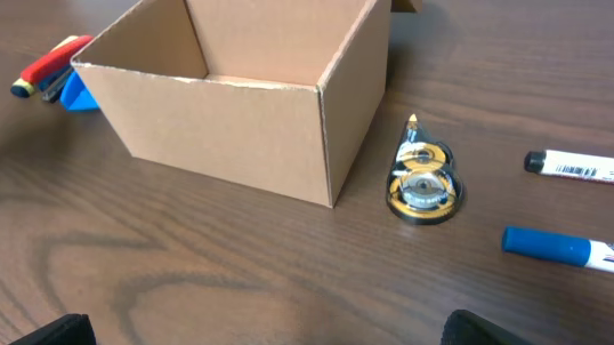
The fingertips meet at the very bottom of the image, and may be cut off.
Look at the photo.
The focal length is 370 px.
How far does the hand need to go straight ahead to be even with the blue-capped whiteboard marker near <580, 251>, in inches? 3.8
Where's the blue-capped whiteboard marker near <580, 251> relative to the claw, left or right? right
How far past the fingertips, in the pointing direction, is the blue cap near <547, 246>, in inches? 4.1
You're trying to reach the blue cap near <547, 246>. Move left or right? right
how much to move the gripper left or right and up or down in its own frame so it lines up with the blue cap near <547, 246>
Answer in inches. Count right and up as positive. 6.1, -1.3
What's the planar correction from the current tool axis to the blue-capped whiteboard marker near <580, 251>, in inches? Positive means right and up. 6.6, -1.3
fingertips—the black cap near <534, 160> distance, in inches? 9.3
